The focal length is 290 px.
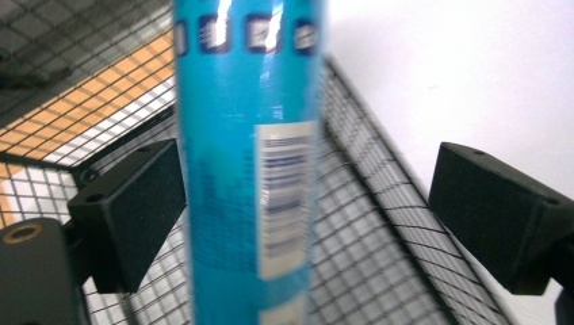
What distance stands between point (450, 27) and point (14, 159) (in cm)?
34.7

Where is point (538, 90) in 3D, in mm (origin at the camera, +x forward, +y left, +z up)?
(223, -192, 56)

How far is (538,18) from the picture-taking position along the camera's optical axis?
235mm

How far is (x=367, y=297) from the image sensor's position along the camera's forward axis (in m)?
0.207

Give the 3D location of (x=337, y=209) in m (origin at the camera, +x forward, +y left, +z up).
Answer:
(0.221, -0.038, -0.035)

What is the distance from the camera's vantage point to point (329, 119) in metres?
0.235

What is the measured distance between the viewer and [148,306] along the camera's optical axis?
0.218 m

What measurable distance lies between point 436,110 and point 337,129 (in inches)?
3.07

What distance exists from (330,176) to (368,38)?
122mm

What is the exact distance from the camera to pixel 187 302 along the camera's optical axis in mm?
215

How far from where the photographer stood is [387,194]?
219 mm

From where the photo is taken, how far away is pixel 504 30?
0.773ft

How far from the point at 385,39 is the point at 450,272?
7.34 inches

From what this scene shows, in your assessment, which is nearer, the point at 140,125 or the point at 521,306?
the point at 521,306

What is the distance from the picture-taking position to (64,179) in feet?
0.804

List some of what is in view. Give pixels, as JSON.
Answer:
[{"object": "can", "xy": [251, 168]}]

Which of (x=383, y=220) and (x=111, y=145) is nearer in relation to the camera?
(x=383, y=220)
